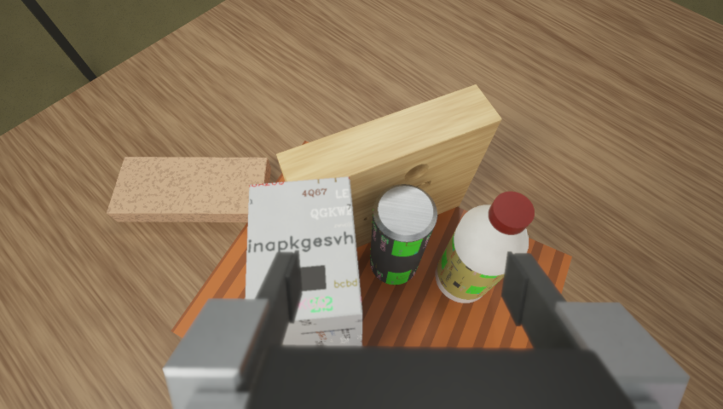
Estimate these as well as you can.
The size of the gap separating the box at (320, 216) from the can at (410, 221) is 2.1 centimetres.
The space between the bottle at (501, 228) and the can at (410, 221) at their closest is 2.0 centimetres.
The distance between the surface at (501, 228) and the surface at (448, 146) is 8.5 centimetres.
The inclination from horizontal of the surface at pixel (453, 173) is 90 degrees.
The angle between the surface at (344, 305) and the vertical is 90 degrees.
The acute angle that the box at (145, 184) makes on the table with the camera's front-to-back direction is 90 degrees.
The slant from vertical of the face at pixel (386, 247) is 0 degrees.
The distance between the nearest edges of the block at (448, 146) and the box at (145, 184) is 4.7 centimetres.
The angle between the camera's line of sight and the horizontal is 63 degrees.
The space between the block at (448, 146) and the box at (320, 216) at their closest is 2.1 centimetres.
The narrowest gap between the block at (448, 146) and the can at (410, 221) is 0.6 centimetres.
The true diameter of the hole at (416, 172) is 2.4 centimetres.
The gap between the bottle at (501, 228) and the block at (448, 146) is 4.7 centimetres.
